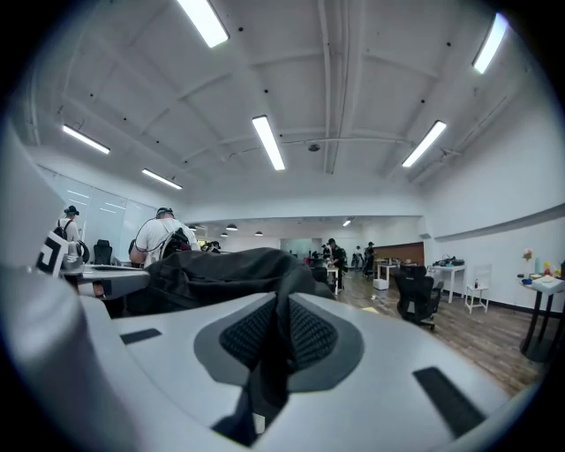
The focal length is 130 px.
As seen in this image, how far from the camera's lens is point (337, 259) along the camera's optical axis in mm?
3769

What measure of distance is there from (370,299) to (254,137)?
15.949 feet

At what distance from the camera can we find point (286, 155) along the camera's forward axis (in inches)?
126.14

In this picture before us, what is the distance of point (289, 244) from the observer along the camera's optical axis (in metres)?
5.126

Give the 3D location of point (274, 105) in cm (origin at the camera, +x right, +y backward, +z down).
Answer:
(-18.1, -189.7, -219.8)

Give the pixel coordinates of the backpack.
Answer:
(222, 274)

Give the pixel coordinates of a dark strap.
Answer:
(257,389)

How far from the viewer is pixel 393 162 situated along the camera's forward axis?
2.627m

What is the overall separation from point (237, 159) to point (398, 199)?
4.729m

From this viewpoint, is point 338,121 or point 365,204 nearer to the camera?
point 338,121

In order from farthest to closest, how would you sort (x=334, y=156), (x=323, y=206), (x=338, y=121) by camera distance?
1. (x=323, y=206)
2. (x=334, y=156)
3. (x=338, y=121)

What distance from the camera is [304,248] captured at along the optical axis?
5002 mm

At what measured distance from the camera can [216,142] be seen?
2750mm

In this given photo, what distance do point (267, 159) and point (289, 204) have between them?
1.400m

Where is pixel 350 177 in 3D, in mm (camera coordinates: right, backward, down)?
(1874, -3414, -1422)

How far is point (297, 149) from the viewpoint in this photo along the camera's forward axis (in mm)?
2962

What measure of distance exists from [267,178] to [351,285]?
15.038 feet

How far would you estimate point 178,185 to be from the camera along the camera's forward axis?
3029 millimetres
